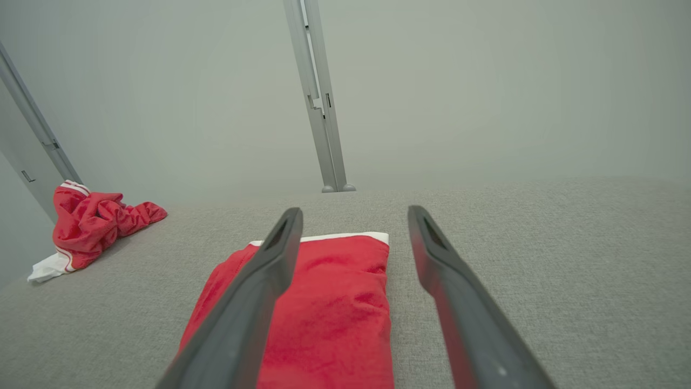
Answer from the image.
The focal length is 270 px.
Operator: Identify the one closer to the camera: the surface at (619,274) or the surface at (249,203). Reply in plain English.
Robot: The nearer one is the surface at (619,274).
Operator: How much farther into the scene does the surface at (453,128) lie than the surface at (100,293)? Reply in plain English.
Robot: 35.4 cm behind.
Operator: Tell me: the surface at (215,136) or the surface at (516,113), which is nearer the camera? Reply in plain English.
Robot: The closer one is the surface at (516,113).
